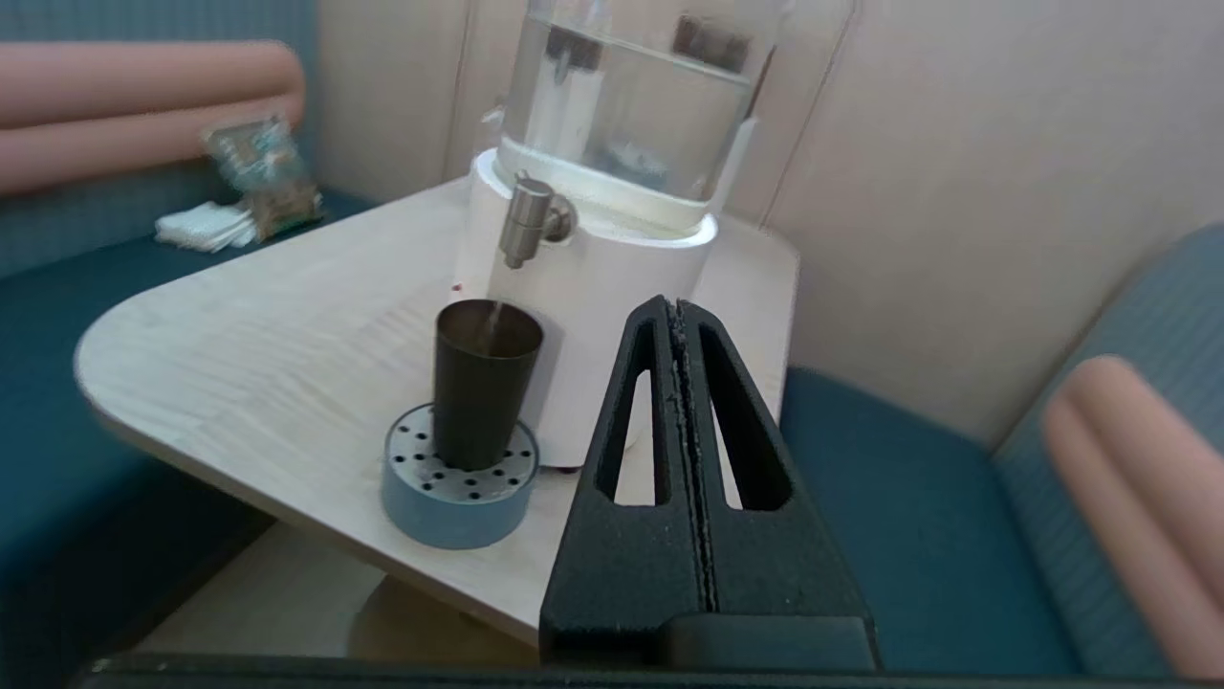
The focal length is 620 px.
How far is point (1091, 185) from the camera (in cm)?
119.2
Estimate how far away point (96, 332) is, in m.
0.542
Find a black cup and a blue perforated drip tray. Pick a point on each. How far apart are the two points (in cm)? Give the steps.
Black cup: at (482, 390), depth ≈ 42.9 cm
Blue perforated drip tray: at (458, 493), depth ≈ 45.0 cm
Difference across the image ≈ 7.9 cm
Depth difference = 45.0 - 42.9 = 2.1 cm
Straight-line distance = sqrt(difference across the image^2 + depth difference^2) = sqrt(7.9^2 + 2.1^2) = 8.2 cm
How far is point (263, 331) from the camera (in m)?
0.610
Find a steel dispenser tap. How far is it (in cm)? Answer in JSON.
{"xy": [530, 218], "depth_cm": 39.6}
